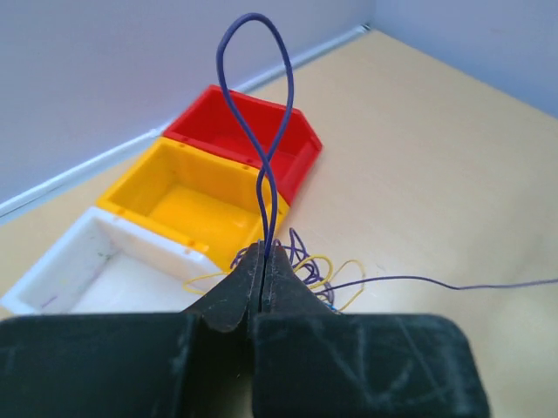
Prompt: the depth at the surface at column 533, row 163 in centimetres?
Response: 52.2

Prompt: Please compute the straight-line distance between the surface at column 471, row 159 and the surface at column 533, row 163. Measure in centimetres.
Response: 9.6

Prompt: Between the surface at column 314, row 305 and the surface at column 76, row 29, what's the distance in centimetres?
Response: 45.5

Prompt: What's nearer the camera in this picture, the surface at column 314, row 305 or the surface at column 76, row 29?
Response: surface at column 314, row 305

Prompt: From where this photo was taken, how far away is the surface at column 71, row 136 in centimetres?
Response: 46.3

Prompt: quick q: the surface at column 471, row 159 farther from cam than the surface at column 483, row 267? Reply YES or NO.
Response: YES

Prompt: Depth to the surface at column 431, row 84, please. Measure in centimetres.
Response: 63.5

